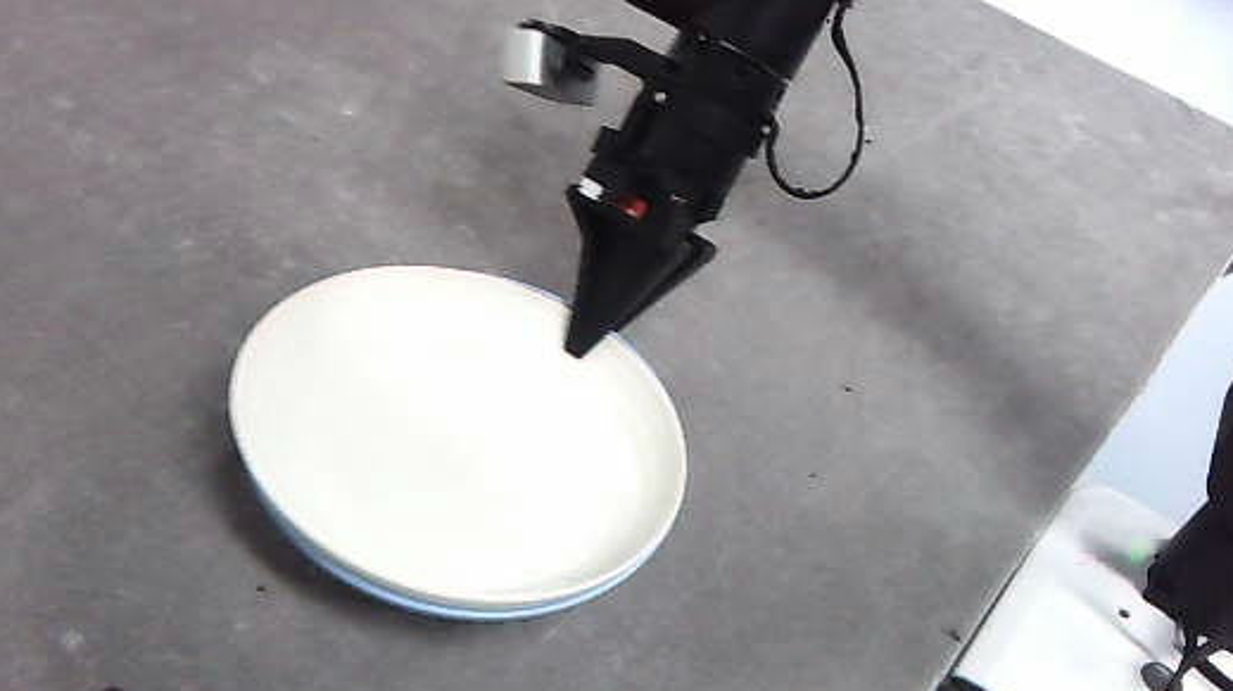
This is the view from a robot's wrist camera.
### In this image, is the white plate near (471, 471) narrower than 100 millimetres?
no

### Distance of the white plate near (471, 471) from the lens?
518 millimetres

